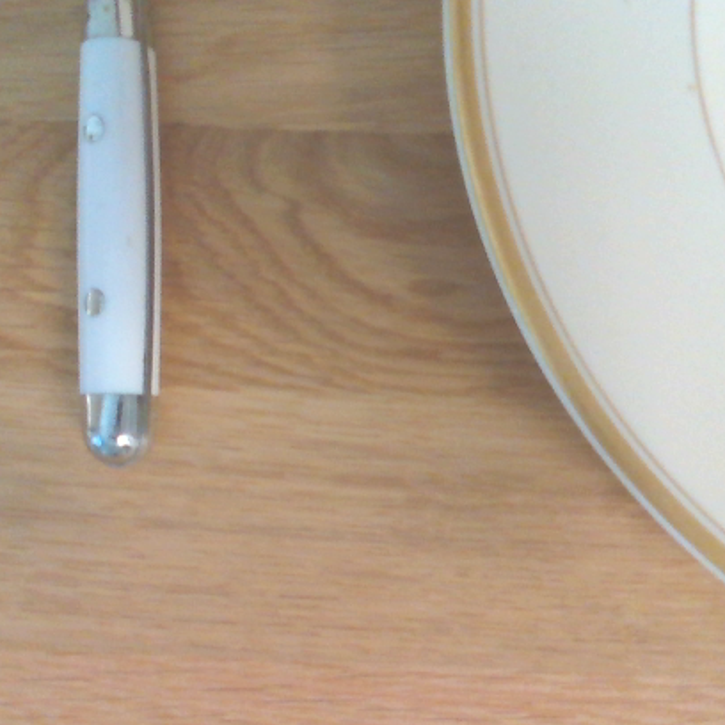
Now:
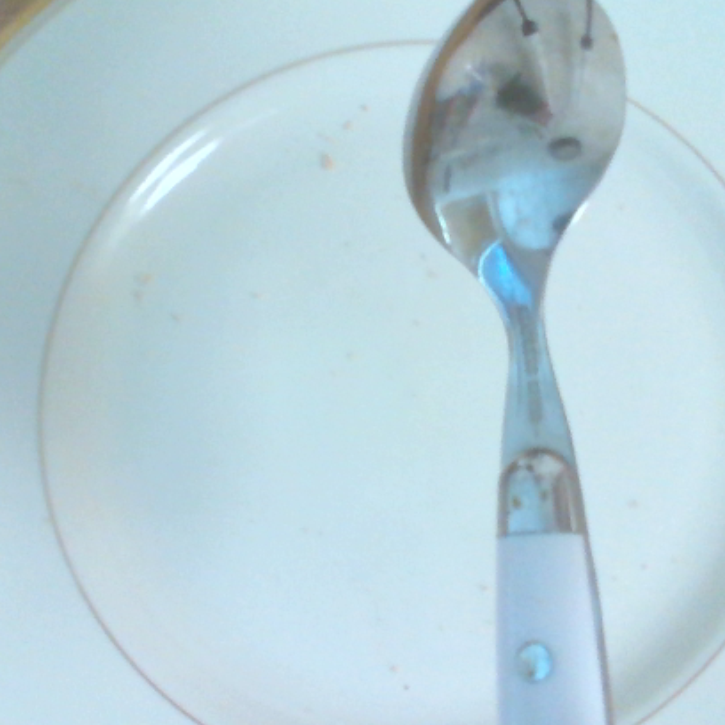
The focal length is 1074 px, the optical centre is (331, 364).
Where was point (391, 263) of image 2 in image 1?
out of view
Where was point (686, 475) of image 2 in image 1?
out of view
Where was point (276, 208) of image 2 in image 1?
out of view
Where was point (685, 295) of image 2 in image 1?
out of view
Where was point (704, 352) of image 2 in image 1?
out of view
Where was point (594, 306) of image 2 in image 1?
out of view
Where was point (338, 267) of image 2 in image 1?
out of view
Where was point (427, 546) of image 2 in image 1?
out of view
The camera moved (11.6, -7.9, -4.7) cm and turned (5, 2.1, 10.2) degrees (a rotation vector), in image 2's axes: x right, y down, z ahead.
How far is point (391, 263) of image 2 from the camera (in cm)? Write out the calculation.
Match in image 1: out of view, so can't triangulate
Depth by eye ≈ 25.7 cm
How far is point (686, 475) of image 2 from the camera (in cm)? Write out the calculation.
Match in image 1: out of view, so can't triangulate
Depth by eye ≈ 25.5 cm
